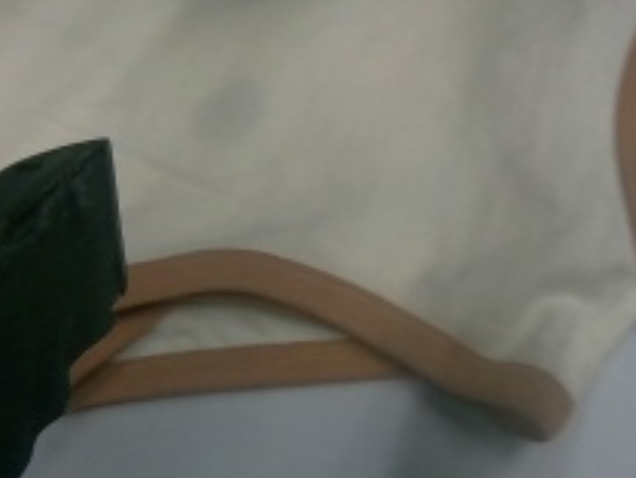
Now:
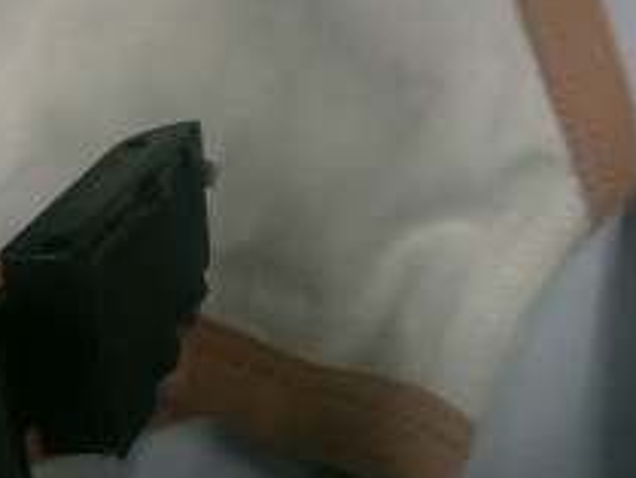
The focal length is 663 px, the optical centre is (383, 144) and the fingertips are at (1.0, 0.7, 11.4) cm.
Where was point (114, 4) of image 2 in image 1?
[384, 133]
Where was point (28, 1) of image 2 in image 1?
[332, 121]
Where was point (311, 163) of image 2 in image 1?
[495, 244]
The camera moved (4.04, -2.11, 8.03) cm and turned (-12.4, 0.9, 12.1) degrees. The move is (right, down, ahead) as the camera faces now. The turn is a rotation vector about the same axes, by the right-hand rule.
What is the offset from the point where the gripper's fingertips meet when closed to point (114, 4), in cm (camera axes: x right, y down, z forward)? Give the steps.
In image 1: (384, 133)
Lens distortion: small
Corrected for the turn = (384, 133) rotated by (12.4, -0.9, -12.1) degrees = (356, -11)
Shift in x = 356 - 114 = 242 px
Pixels from centre = 356 - 383 = -27 px
Depth = (focal length · move right - pixels from centre · move ahead) / shift = (663 · 4.04 - (-27) · 8.03) / 242 = (2678.52 - (-216.81)) / 242 = 2895.33 / 242 = 12.0 cm
Right of the camera = (x - centre x) · depth / focal length = (114 - 383) · 12.0 / 663 = -4.9 cm
Down from the camera = (y - centre y) · depth / focal length = (4 - 144) · 12.0 / 663 = -2.5 cm
From the fingertips = (right, down, depth) - fingertips = (-4.9, -2.5, 12.0) - (1.0, 0.7, 11.4) = (-5.9, -3.2, 0.6) cm
Would closing now pinch that exact spot? no
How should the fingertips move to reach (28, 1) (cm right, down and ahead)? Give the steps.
In image 1: (332, 121)
Lens distortion: small
Corrected for the turn = (332, 121) rotated by (12.4, -0.9, -12.1) degrees = (301, -12)
Shift in x = 301 - 28 = 273 px
Pixels from centre = 301 - 383 = -82 px
Depth = (focal length · move right - pixels from centre · move ahead) / shift = (663 · 4.04 - (-82) · 8.03) / 273 = (2678.52 - (-658.46)) / 273 = 3336.98 / 273 = 12.2 cm
Right of the camera = (x - centre x) · depth / focal length = (28 - 383) · 12.2 / 663 = -6.5 cm
Down from the camera = (y - centre y) · depth / focal length = (1 - 144) · 12.2 / 663 = -2.6 cm
From the fingertips = (right, down, depth) - fingertips = (-6.5, -2.6, 12.2) - (1.0, 0.7, 11.4) = (-7.5, -3.3, 0.8) cm
Would closing now pinch that exact spot? no
